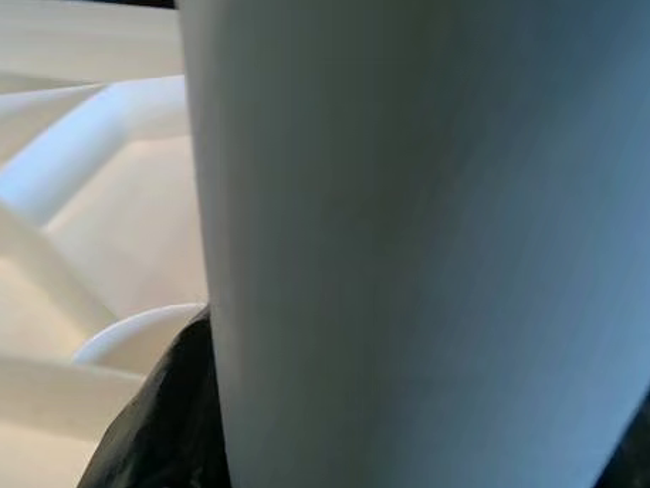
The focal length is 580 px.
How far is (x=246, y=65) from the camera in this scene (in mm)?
48

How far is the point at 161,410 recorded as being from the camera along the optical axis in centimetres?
6.3

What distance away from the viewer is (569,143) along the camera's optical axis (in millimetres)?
44

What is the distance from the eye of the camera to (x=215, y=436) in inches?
2.40

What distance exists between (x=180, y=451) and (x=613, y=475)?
4.4 centimetres

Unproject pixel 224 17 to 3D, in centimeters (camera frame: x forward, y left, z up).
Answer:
(4.7, 0.8, 1.9)

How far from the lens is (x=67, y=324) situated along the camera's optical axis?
6.91 inches

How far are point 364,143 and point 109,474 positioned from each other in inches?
1.70

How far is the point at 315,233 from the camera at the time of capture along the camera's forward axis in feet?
0.165

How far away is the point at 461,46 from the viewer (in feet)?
0.135

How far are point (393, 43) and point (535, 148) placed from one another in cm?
1.4

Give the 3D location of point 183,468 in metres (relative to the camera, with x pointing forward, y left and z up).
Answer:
(0.058, 0.014, -0.023)

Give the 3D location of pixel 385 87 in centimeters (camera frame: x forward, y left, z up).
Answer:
(4.3, -0.5, 1.2)

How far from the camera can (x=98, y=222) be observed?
223 millimetres

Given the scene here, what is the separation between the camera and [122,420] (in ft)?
0.215
